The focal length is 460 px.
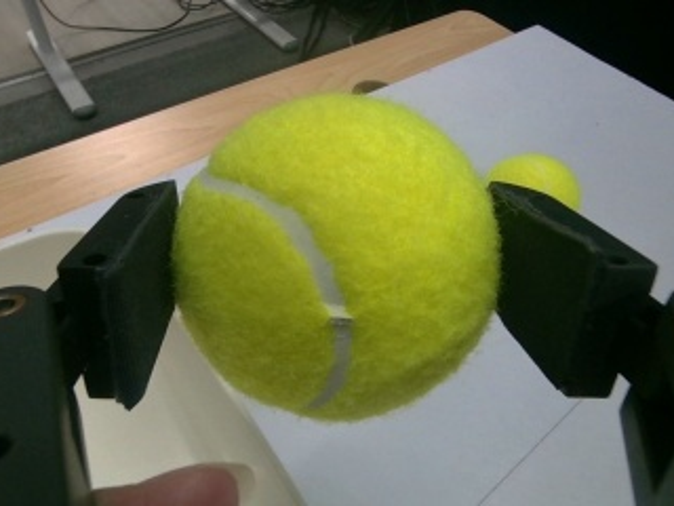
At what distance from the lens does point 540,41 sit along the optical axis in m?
0.558

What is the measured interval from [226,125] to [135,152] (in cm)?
8.7

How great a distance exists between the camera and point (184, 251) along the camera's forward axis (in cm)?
7.4

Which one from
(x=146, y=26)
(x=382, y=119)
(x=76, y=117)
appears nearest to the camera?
(x=382, y=119)

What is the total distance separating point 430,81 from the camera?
47.3 centimetres

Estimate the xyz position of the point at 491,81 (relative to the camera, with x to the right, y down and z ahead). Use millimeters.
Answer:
(160, -179, 490)

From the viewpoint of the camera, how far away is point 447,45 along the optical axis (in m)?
0.567

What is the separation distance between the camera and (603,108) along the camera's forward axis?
0.486m

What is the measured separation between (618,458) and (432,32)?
504 millimetres

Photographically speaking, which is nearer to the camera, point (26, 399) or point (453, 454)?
point (26, 399)

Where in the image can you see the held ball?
(333, 254)

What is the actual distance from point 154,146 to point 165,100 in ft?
3.949

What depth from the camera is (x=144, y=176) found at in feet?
1.228

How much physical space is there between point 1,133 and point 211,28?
0.882 m

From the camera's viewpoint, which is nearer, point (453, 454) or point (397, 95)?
point (453, 454)

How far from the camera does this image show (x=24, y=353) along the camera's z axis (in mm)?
59

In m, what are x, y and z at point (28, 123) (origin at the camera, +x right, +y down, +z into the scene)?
(-0.934, -0.392, 1.304)

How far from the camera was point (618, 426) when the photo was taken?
27.7 cm
